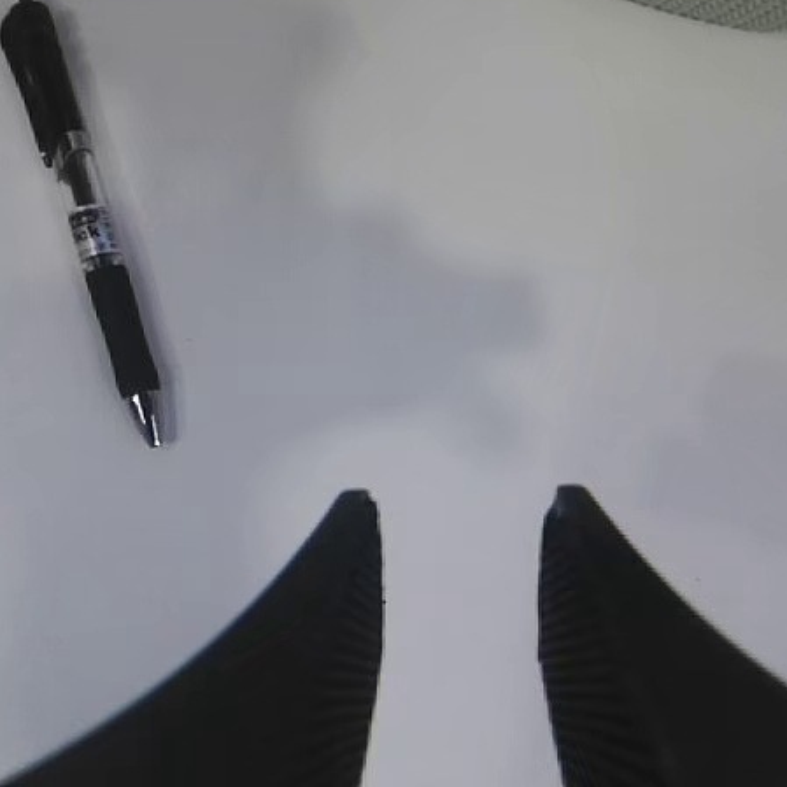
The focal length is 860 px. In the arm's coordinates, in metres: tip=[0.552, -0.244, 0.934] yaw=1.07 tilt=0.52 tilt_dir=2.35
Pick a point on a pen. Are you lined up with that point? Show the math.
Pen: pixel (28, 32)
Where the gripper would land: (373, 447)
Gap right in the picture: about -0.101 m
Gap up in the picture: about 0.125 m
Picture right, in the arm's axes = (cos(yaw), sin(yaw)) = (cos(1.07), sin(1.07)) = (0.480, 0.877)
Picture up, in the arm's axes = (-sin(yaw), cos(yaw)) = (-0.877, 0.480)
Move = gap right * picture right + gap up * picture up = -0.101 * (0.480, 0.877) + 0.125 * (-0.877, 0.480) = (-0.158, -0.029) m
New position = tip + move = (0.552, -0.244) + (-0.158, -0.029) = (0.394, -0.273) m
Distance to move = sqrt((-0.158)^2 + (-0.029)^2) = 0.161 m
Lined up (within 0.02 m)? 0.161 >= 0.02, so no
